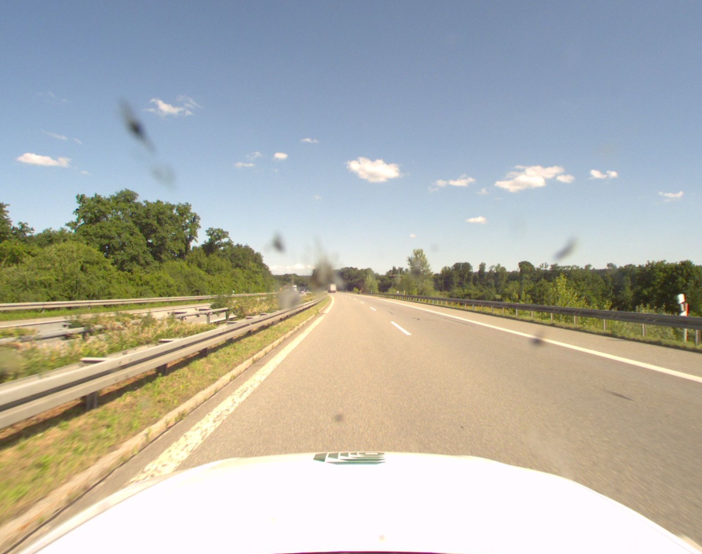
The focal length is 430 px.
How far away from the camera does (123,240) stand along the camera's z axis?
69340mm

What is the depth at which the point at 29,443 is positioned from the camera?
3.71m

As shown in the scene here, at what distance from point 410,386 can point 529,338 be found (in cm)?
749

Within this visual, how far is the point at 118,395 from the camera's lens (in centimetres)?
548

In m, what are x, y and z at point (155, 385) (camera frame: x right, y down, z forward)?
(-2.70, 1.48, 5.89)

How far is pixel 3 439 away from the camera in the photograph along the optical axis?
3.76 meters

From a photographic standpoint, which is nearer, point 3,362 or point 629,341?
point 3,362

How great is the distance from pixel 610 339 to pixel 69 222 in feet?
272

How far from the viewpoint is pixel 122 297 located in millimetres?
34297

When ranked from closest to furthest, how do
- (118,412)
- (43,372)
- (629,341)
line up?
(43,372) < (118,412) < (629,341)

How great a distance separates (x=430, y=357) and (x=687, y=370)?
14.9 ft

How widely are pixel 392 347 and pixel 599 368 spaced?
4.70 m

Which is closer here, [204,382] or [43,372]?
[43,372]

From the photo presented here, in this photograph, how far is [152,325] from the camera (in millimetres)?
7612

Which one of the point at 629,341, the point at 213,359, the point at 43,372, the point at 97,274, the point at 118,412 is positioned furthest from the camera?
the point at 97,274

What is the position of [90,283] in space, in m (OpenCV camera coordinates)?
(-18.46, 0.51, 30.29)

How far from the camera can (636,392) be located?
6118 mm

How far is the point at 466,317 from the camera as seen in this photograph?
2246cm

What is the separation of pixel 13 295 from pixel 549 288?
31263 mm

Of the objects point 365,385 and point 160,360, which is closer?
point 160,360

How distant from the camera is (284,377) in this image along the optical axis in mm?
7566

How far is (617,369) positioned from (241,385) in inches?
260

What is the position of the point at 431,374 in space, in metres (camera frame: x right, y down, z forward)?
(1.39, 1.69, 7.60)
